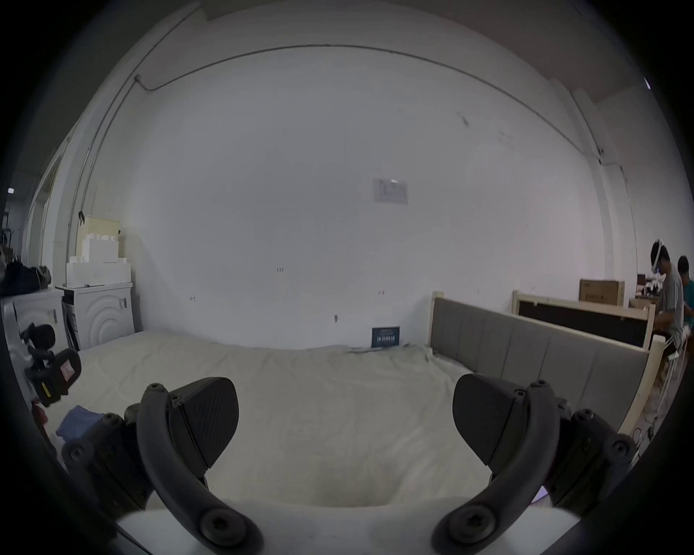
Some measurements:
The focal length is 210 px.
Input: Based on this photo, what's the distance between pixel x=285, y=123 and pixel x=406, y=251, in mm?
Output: 1217 millimetres.
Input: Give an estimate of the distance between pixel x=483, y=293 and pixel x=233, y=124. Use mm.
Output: 2240 millimetres.
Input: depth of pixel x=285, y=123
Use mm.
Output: 1131 millimetres.
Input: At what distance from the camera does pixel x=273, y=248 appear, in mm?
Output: 1165 millimetres.
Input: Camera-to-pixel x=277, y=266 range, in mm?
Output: 1170 millimetres.
